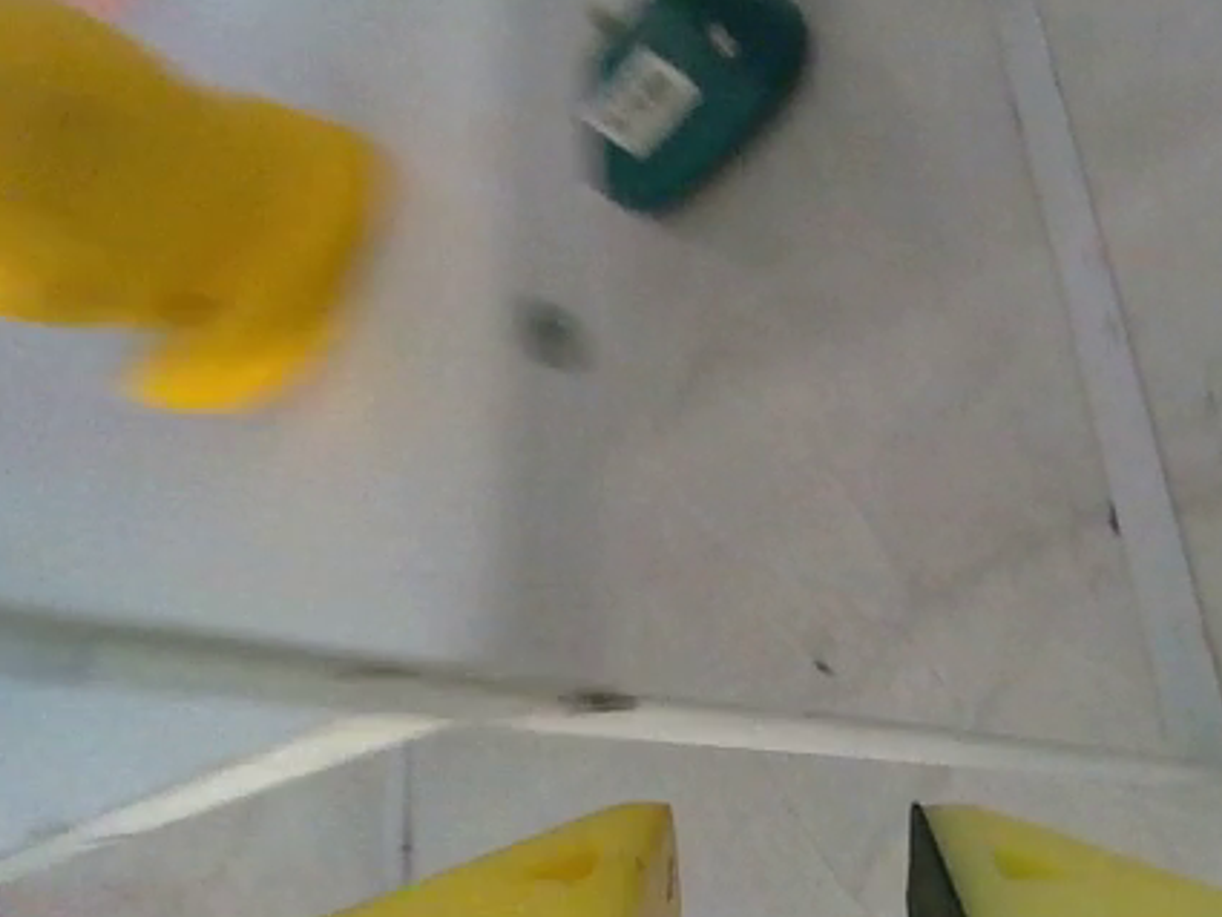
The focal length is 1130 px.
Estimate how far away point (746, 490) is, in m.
0.32
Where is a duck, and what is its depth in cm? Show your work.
Position in the image: (102, 205)
Edge pixels: (45, 322), (153, 53)
Size in pixels = √((153 - 45)² + (322 - 53)²) = 290 px
True size ≈ 3.2 cm
Depth = focal length · true size / size in pixels = 1130 · 3.2 / 290 = 12.5 cm
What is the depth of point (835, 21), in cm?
34.1
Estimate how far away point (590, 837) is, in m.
0.08
